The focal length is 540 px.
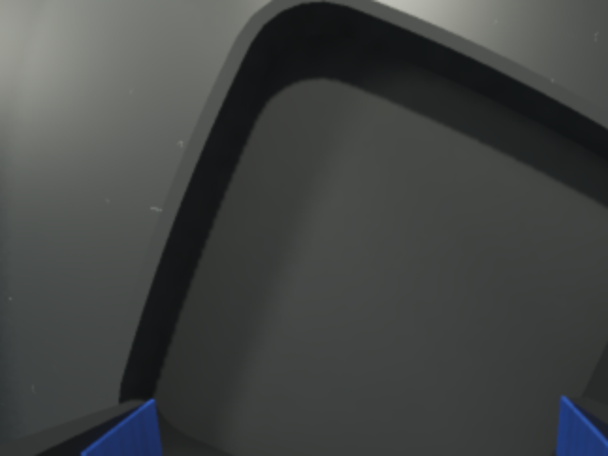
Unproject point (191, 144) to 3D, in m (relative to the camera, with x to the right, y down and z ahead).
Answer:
(-0.052, -0.039, 0.244)

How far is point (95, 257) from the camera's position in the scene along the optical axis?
0.299m

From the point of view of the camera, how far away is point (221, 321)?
0.288 m

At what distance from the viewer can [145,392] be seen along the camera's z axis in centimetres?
28.4

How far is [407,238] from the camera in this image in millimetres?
278

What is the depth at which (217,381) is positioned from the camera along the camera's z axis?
11.37 inches

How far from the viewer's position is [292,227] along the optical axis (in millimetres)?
284

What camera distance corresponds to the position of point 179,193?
0.803ft

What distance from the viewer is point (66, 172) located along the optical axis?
301 mm

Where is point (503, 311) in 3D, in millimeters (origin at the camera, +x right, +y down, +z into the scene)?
(107, 44, 273)

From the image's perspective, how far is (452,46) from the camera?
23.2 cm
